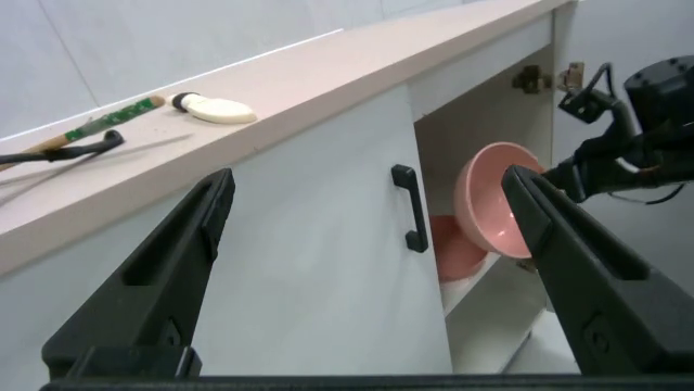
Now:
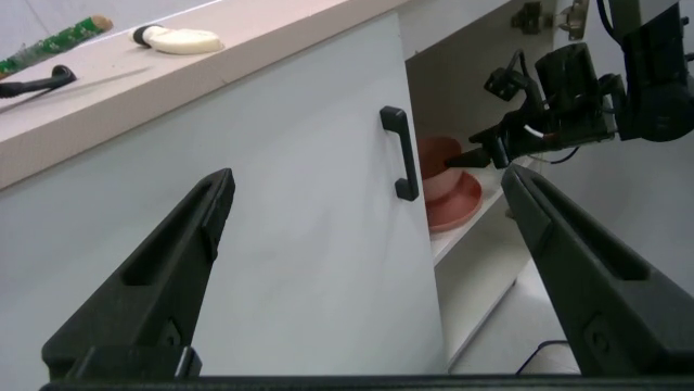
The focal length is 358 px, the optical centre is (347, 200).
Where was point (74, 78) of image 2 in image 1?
[122, 141]
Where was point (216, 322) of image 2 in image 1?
[235, 368]
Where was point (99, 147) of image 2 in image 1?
[147, 205]
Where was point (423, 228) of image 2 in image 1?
[433, 277]
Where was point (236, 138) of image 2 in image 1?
[263, 196]
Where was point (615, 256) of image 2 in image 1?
on the gripper
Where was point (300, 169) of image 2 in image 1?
[318, 223]
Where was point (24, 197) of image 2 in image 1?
[83, 249]
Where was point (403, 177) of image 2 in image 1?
[413, 229]
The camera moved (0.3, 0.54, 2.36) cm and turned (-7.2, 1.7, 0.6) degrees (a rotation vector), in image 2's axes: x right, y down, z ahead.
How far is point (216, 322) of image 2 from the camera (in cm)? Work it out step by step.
In image 1: (235, 368)
Lens distortion: small
With the camera's turn undone = (235, 368) rotated by (7.2, -1.7, -0.6) degrees = (231, 318)
Disparity in x = 231 − 216 = 15 px
Pixels from centre = 231 − 347 = -116 px
Depth = (focal length × move right − pixels from centre × move ahead) ÷ disparity = (358 × 0.3 − (-116) × 2.36) ÷ 15 = (107.4 − (-273.76)) ÷ 15 = 381.16 ÷ 15 = 25.4 cm
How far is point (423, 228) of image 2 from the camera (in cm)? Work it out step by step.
In image 1: (433, 277)
Lens distortion: small
With the camera's turn undone = (433, 277) rotated by (7.2, -1.7, -0.6) degrees = (421, 230)
Disparity in x = 421 − 423 = -2 px, too small to triangulate
Depth by eye ≈ 43.9 cm
